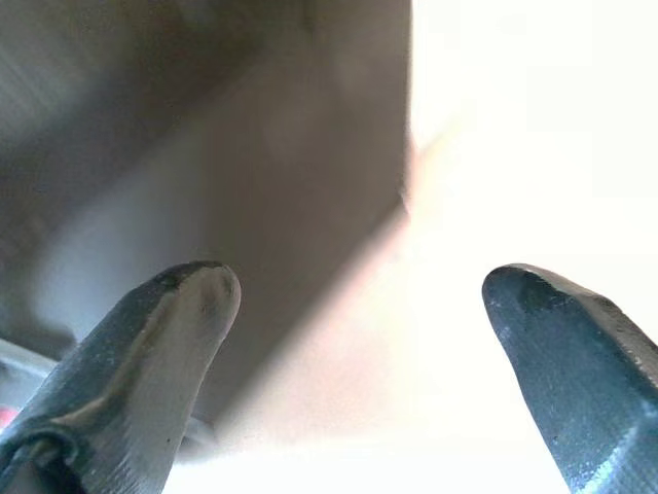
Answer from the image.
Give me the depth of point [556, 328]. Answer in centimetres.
7.4
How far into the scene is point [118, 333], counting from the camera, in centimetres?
6.3
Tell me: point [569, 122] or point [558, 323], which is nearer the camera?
point [558, 323]
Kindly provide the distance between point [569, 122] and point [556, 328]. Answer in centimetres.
93.6
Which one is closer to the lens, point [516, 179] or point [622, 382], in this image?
point [622, 382]
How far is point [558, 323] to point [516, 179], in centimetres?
81.8
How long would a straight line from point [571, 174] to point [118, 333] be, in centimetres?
91.0
